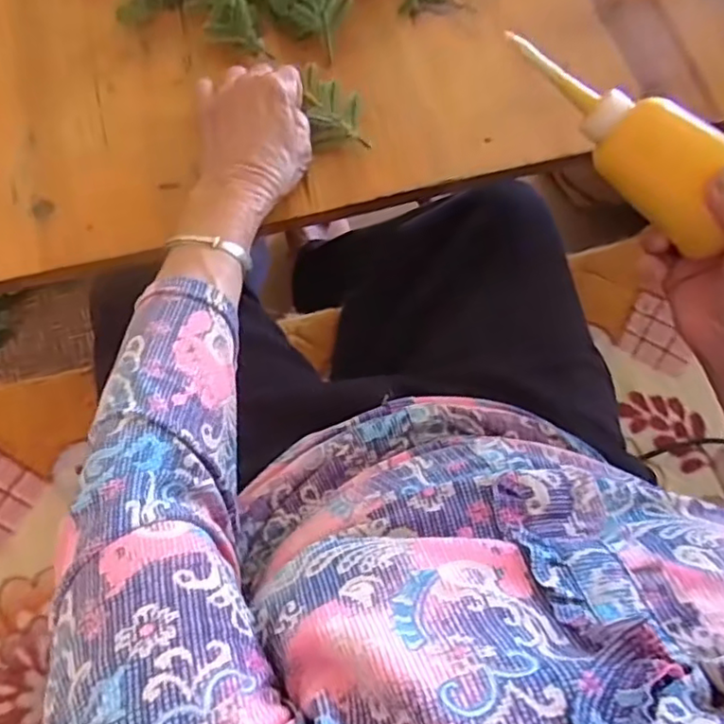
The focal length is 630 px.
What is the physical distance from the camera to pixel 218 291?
0.35 meters

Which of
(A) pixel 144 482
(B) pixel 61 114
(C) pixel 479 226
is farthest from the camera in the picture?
(C) pixel 479 226

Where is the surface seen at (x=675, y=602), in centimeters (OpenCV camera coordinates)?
(11.6, 9.0, 24.9)

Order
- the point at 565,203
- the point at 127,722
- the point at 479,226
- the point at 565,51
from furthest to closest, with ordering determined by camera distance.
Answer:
the point at 565,203 → the point at 479,226 → the point at 565,51 → the point at 127,722

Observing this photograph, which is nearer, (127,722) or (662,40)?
(127,722)

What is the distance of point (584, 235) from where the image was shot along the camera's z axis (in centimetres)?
75.3

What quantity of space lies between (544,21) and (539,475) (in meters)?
0.38

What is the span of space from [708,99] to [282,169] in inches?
13.07

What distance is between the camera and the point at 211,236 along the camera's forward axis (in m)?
0.37

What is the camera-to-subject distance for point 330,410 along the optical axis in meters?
0.48

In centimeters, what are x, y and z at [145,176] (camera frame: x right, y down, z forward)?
(-15.9, -13.5, 44.2)

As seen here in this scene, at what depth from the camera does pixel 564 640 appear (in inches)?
9.04

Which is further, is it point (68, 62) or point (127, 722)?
point (68, 62)

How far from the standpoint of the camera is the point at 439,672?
0.20m

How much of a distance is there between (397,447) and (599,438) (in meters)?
0.19

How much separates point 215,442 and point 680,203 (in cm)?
30.5

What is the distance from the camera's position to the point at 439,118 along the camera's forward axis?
482 mm

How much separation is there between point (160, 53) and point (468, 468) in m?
0.39

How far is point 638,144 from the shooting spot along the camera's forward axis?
39.5cm

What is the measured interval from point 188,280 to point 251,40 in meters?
0.22

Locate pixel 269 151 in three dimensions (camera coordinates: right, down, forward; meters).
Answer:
(-0.061, -0.135, 0.397)

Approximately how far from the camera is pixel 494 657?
20.8 cm

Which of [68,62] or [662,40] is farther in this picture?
[662,40]
